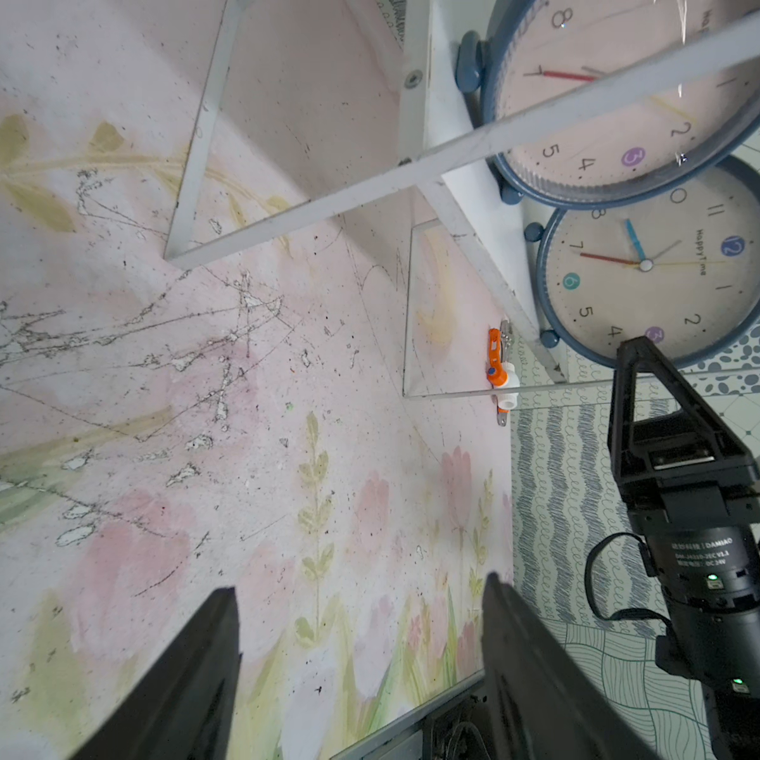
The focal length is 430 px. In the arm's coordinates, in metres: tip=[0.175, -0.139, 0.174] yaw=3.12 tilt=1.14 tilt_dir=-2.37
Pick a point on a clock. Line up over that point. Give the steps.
Clock: pixel (618, 159)
Going straight down, the gripper lands at: (45, 550)
Offset right in the picture ~ 0.140 m
Offset up in the picture ~ 0.174 m
Picture right, in the arm's axes = (cos(yaw), sin(yaw)) = (cos(3.12), sin(3.12)) = (-1.000, 0.022)
Picture up, in the arm's axes = (-sin(yaw), cos(yaw)) = (-0.022, -1.000)
Move = offset right * picture right + offset up * picture up = 0.140 * (-1.000, 0.022) + 0.174 * (-0.022, -1.000) = (-0.144, -0.171) m
Target = tip + move = (0.175, -0.139) + (-0.144, -0.171) = (0.031, -0.310) m
Length of the move = sqrt((-0.144)**2 + (-0.171)**2) = 0.224 m
Lined up already (within 0.02 m)? 0.224 >= 0.02, so no
